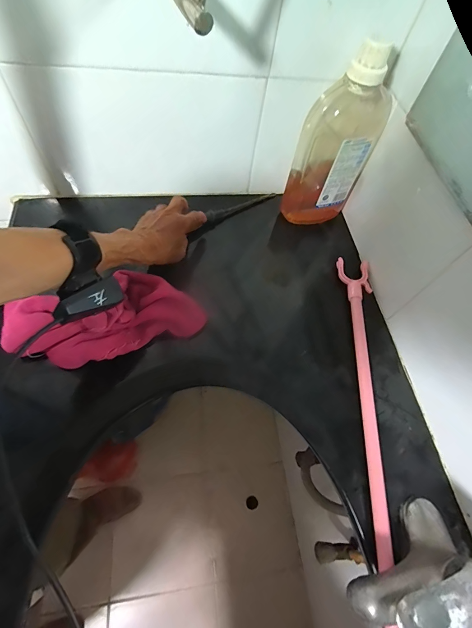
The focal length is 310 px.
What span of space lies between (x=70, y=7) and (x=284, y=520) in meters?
1.251

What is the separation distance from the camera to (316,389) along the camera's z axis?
1.406 ft

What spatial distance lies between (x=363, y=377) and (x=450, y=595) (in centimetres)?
22.8

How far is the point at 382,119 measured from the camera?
0.448 m

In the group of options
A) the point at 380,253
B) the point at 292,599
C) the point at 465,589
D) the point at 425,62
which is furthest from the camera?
the point at 292,599

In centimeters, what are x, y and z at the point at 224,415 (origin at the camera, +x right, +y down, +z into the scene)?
(-4.0, 36.2, 112.0)

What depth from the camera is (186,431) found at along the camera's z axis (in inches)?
43.41

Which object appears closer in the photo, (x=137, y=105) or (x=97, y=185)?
(x=137, y=105)

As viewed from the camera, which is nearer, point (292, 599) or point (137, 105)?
point (137, 105)

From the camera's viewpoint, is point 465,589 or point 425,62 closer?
point 465,589

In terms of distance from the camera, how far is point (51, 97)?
404 millimetres

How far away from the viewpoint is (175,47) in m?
0.371

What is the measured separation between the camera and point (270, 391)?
16.77 inches

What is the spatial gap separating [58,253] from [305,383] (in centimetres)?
33.4

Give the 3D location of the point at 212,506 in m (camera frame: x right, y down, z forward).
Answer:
(-0.077, 0.636, 1.035)

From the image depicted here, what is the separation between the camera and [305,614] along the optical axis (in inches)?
34.32

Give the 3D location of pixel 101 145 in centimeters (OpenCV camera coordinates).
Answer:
(-20.3, -25.5, 47.4)

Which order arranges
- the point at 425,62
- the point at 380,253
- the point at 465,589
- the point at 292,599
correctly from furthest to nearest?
the point at 292,599 > the point at 380,253 > the point at 425,62 > the point at 465,589

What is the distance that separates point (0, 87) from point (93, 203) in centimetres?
18.0

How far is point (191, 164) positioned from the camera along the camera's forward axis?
513mm

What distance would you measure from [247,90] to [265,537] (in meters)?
1.175

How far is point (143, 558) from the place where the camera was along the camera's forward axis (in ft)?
3.122

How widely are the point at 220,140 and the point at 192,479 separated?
40.08 inches
